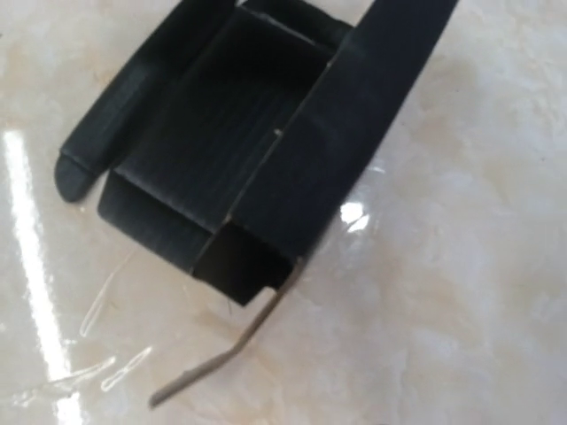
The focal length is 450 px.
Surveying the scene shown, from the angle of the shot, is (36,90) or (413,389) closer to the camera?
(413,389)

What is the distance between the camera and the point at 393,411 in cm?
19.3

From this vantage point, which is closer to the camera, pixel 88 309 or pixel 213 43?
pixel 88 309

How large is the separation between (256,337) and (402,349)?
0.07 metres

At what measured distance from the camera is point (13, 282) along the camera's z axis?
0.20 metres

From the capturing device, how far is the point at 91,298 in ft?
0.65

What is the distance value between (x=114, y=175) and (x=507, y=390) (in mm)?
218

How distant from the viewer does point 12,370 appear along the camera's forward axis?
0.19 meters

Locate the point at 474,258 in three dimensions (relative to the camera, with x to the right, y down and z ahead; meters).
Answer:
(0.097, 0.022, 0.212)

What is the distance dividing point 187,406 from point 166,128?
0.432 ft

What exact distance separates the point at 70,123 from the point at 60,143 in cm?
1.2

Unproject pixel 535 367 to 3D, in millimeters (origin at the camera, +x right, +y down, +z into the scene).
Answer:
(128, 77, 201)

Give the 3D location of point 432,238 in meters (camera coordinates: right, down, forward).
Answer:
(0.075, 0.012, 0.214)

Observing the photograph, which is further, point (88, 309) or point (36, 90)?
point (36, 90)

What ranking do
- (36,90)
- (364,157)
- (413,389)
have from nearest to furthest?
(364,157), (413,389), (36,90)

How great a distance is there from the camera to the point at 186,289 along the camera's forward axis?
202 millimetres

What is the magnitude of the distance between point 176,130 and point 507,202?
0.17 meters

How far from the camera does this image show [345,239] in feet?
0.69

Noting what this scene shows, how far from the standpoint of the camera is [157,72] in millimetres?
225

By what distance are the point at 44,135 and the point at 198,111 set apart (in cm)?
8.2

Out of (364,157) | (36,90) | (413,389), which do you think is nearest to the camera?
(364,157)

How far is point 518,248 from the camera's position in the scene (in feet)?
0.70

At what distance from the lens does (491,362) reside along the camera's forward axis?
201 millimetres
